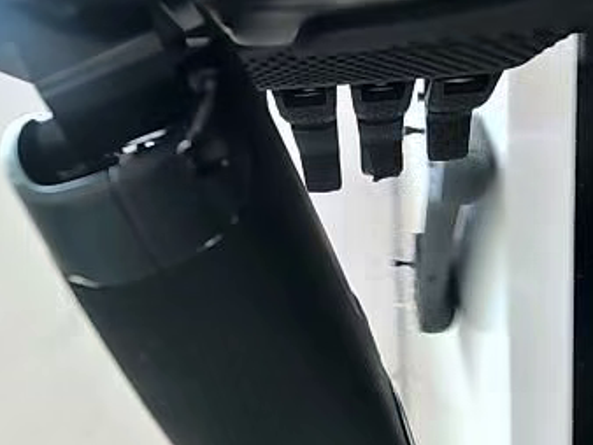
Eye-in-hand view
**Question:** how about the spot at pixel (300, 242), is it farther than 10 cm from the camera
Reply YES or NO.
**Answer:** NO

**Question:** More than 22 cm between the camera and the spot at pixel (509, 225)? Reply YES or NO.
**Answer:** YES

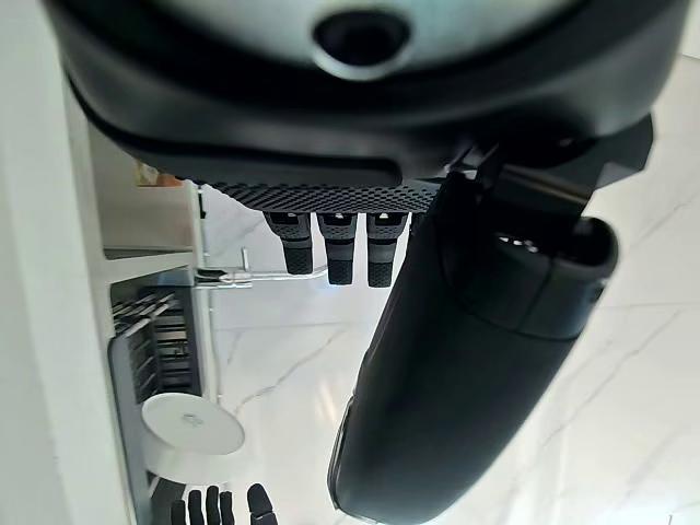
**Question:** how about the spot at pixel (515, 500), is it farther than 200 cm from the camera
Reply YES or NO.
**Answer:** NO

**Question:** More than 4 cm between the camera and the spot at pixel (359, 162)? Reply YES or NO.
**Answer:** YES

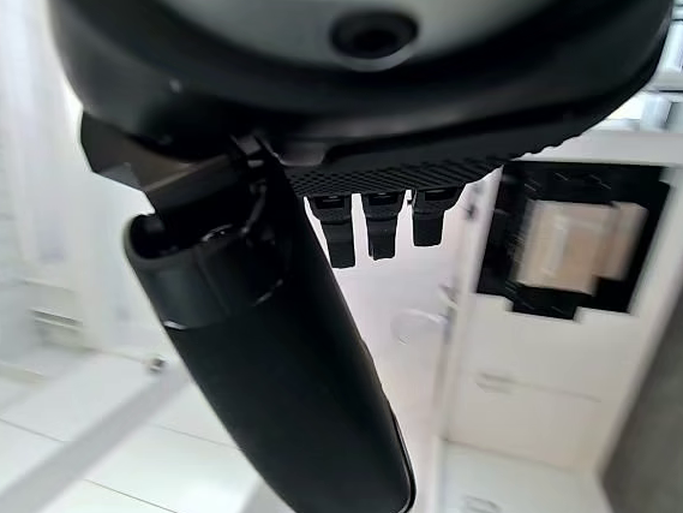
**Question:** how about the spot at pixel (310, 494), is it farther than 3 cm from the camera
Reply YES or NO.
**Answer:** YES

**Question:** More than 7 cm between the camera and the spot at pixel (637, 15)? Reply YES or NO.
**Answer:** NO

